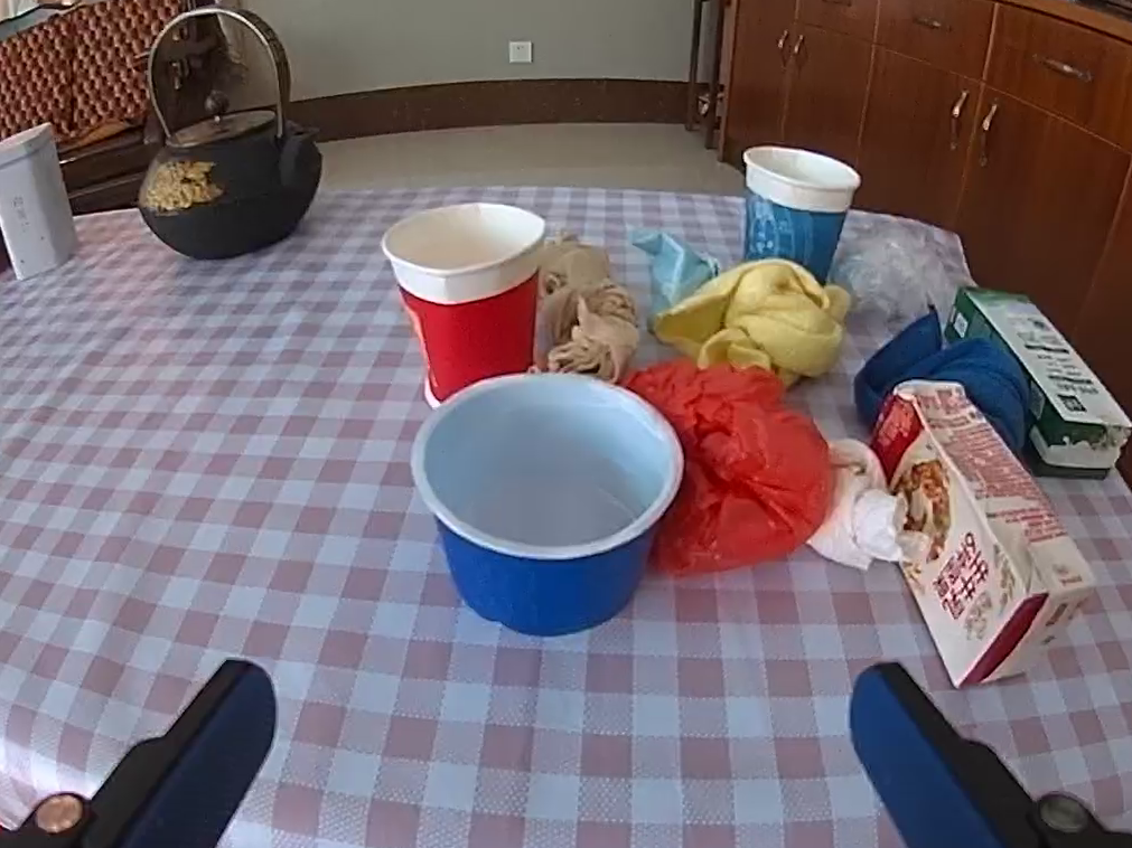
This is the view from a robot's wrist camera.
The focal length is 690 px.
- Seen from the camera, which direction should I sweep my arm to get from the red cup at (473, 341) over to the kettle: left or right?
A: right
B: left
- B
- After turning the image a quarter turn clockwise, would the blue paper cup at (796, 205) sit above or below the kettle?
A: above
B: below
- B
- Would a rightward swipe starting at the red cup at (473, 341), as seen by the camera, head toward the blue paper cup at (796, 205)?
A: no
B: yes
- B
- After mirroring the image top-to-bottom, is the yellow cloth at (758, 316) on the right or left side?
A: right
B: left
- A
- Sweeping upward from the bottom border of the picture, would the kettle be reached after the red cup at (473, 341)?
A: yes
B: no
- A
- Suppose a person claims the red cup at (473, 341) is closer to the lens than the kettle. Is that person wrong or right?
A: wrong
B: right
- B
